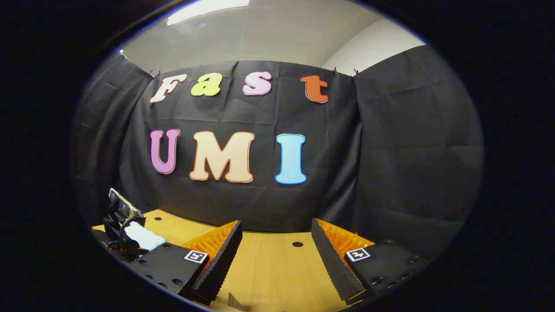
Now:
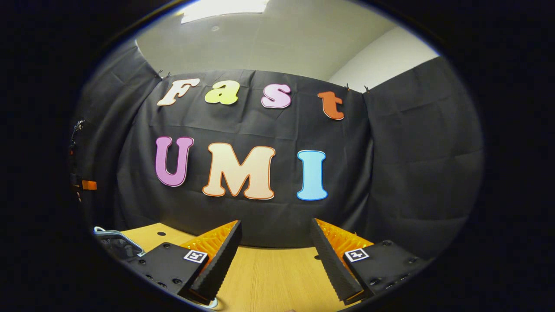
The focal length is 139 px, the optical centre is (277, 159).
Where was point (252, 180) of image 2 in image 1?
[232, 164]
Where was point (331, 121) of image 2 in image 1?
[313, 105]
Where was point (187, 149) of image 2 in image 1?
[175, 139]
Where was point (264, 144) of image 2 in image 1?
[244, 130]
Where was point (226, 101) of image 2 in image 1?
[209, 93]
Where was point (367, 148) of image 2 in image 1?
[355, 132]
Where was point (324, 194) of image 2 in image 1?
[303, 178]
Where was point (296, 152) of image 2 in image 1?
[275, 136]
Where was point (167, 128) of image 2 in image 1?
[159, 122]
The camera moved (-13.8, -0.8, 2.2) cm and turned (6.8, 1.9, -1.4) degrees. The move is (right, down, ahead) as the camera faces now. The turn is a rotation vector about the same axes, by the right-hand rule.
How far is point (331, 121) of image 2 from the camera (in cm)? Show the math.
In image 1: (313, 105)
Lens distortion: too large to triangulate
Depth by eye ≈ 82.4 cm
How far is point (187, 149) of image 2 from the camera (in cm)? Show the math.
In image 1: (175, 139)
Lens distortion: too large to triangulate
Depth by eye ≈ 61.4 cm
